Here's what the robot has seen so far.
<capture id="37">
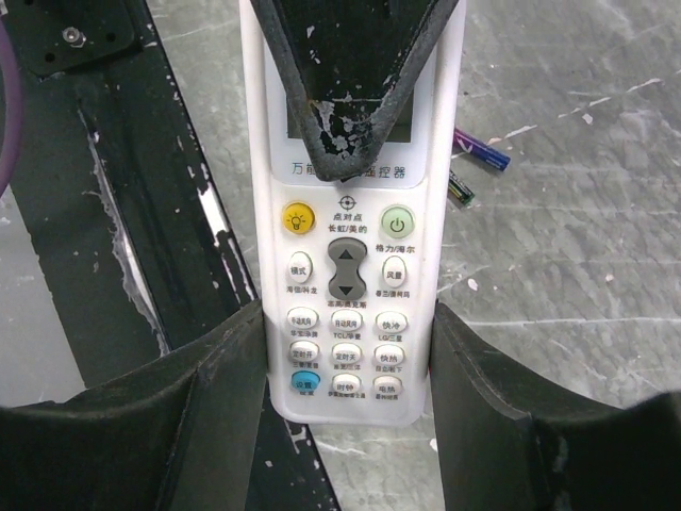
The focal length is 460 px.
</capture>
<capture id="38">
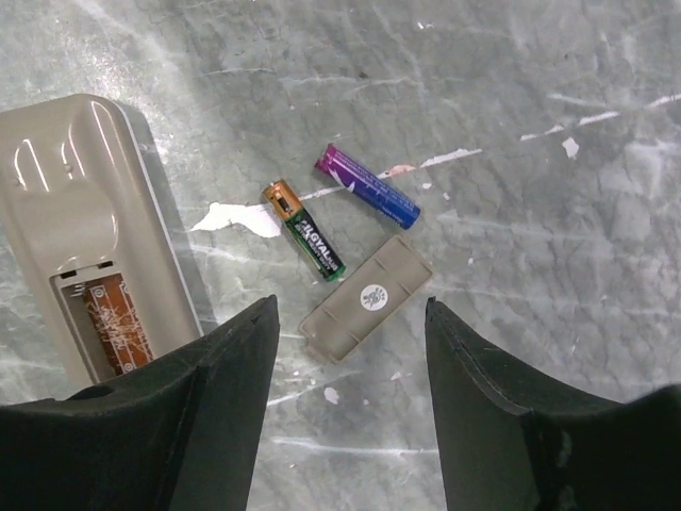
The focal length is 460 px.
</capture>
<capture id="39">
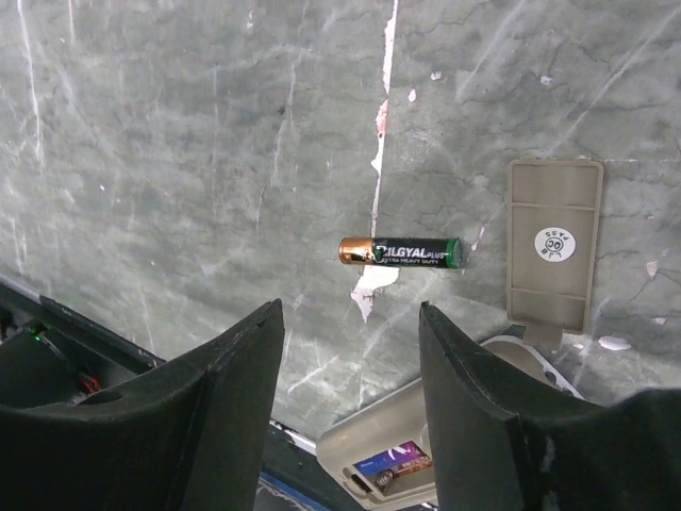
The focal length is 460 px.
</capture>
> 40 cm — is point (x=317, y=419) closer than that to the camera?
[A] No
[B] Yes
[B]
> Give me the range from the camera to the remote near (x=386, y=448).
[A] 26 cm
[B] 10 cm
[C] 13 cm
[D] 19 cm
[D]
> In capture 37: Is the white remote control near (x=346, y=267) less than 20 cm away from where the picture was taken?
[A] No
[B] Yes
[B]
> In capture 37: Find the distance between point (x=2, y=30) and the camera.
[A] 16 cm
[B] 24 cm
[B]
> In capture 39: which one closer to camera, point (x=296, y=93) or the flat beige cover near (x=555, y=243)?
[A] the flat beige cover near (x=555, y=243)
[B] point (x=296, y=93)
[A]
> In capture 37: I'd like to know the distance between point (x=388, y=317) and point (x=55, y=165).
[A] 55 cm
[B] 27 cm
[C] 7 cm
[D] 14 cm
[B]
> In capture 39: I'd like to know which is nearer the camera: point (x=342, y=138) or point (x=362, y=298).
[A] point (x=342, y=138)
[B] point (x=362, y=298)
[A]
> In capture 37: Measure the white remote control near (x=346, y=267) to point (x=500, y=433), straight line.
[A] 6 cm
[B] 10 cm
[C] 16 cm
[A]
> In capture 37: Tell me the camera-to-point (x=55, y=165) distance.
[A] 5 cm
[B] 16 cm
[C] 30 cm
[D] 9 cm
[C]
